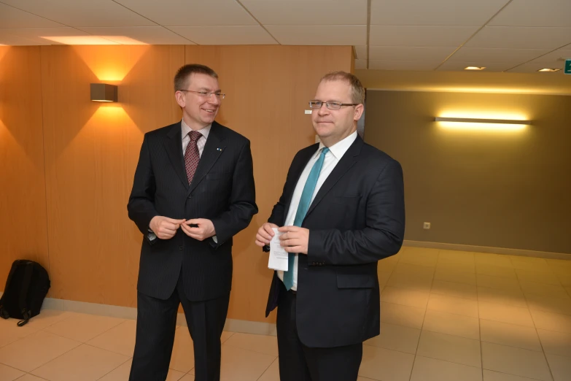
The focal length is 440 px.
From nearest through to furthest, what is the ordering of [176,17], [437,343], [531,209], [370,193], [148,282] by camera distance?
1. [370,193]
2. [148,282]
3. [176,17]
4. [437,343]
5. [531,209]

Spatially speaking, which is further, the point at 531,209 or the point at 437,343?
the point at 531,209

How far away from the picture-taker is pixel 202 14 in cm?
292

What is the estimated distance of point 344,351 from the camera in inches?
77.7

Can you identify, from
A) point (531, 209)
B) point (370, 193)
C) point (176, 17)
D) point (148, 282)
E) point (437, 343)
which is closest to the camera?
point (370, 193)

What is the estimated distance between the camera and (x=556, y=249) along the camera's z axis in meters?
7.64

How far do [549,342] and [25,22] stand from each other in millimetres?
5323

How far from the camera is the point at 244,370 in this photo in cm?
352

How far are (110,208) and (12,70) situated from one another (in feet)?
5.51

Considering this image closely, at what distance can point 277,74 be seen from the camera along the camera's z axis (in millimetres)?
3930

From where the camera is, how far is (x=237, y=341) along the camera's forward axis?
401 cm

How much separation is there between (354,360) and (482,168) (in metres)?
6.63

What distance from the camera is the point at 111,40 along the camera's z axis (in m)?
3.91

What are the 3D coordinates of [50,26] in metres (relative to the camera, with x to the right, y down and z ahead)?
(-1.80, -1.25, 3.40)

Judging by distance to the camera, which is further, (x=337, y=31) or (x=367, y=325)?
(x=337, y=31)

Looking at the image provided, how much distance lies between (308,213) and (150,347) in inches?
48.1

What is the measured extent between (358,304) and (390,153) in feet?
21.4

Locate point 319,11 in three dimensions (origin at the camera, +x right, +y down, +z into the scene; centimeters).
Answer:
(21, -111, 277)

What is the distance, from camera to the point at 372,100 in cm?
809

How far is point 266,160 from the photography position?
404 centimetres

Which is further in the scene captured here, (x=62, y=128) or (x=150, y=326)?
(x=62, y=128)

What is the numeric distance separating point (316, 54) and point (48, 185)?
291cm

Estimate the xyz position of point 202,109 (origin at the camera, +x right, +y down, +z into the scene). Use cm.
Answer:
(-47, -46, 250)
